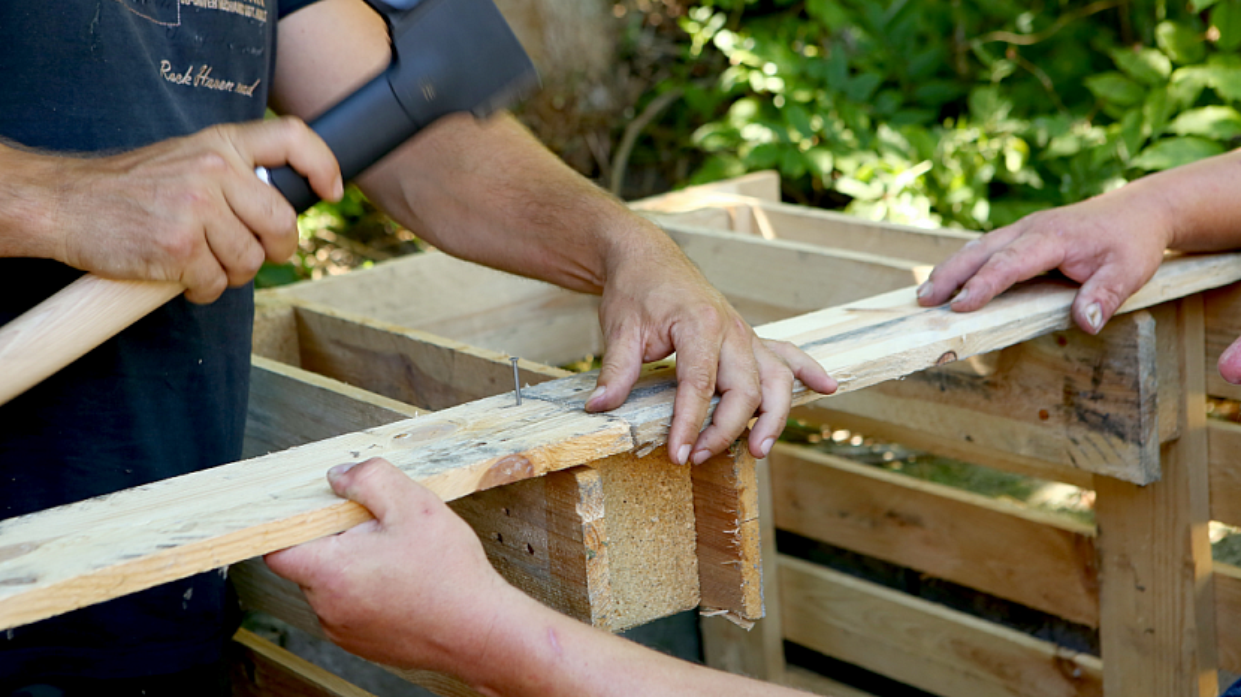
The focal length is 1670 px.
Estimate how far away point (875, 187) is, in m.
1.905
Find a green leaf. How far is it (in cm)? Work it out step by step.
Pixel: (1175, 153)
Endpoints: (1131, 162), (1222, 145)
Apparent size = √((1222 - 1131)² + (162 - 145)²) = 93 px
True size ≈ 9.3 cm
Depth = focal length · true size / apparent size = 1670 · 9.3 / 93 = 167.0 cm
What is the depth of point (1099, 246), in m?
1.188
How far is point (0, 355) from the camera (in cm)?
98.9
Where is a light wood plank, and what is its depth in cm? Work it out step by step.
Pixel: (1038, 401)
Endpoints: (820, 407), (1172, 404)
Apparent size = √((1172 - 820)² + (407 - 404)²) = 352 px
True size ≈ 27.2 cm
Depth = focal length · true size / apparent size = 1670 · 27.2 / 352 = 129.0 cm
